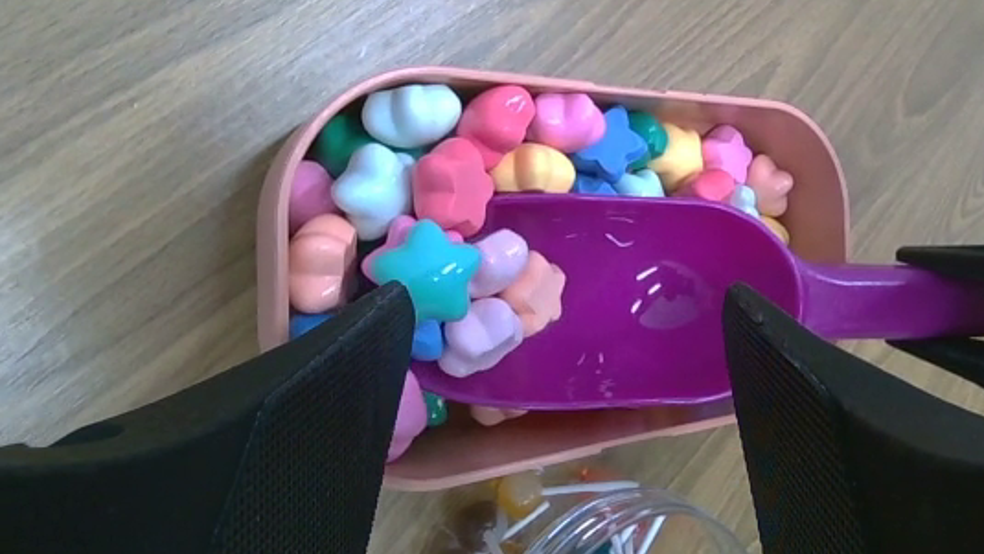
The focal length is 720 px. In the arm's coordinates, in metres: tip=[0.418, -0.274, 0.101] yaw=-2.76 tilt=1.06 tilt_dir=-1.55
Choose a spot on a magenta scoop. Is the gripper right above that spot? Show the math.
Magenta scoop: at (652, 265)
Spot straight below the gripper: (500, 291)
Error right in the picture ≈ 0.042 m
Error up in the picture ≈ 0.006 m
Picture right, in the arm's axes = (cos(yaw), sin(yaw)) = (cos(-2.76), sin(-2.76)) = (-0.928, -0.372)
Picture up, in the arm's axes = (-sin(yaw), cos(yaw)) = (0.372, -0.928)
Move = error right × picture right + error up × picture up = 0.042 × (-0.928, -0.372) + 0.006 × (0.372, -0.928) = (-0.037, -0.021) m
Target = tip + move = (0.418, -0.274) + (-0.037, -0.021) = (0.381, -0.295) m
Distance to move = √((-0.037)² + (-0.021)²) = 0.043 m
Lined up (within 0.02 m)? 0.043 ≥ 0.02, so no
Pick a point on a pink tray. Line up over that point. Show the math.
Pink tray: at (460, 453)
Spot straight below the gripper: (500, 291)
Error right in the picture ≈ -0.004 m
Error up in the picture ≈ -0.042 m
Picture right, in the arm's axes = (cos(yaw), sin(yaw)) = (cos(-2.76), sin(-2.76)) = (-0.928, -0.372)
Picture up, in the arm's axes = (-sin(yaw), cos(yaw)) = (0.372, -0.928)
Move = error right × picture right + error up × picture up = -0.004 × (-0.928, -0.372) + (-0.042) × (0.372, -0.928) = (-0.012, 0.040) m
Target = tip + move = (0.418, -0.274) + (-0.012, 0.040) = (0.406, -0.234) m
Distance to move = √((-0.012)² + 0.040²) = 0.042 m
Already lined up (within 0.02 m)? 0.042 ≥ 0.02, so no
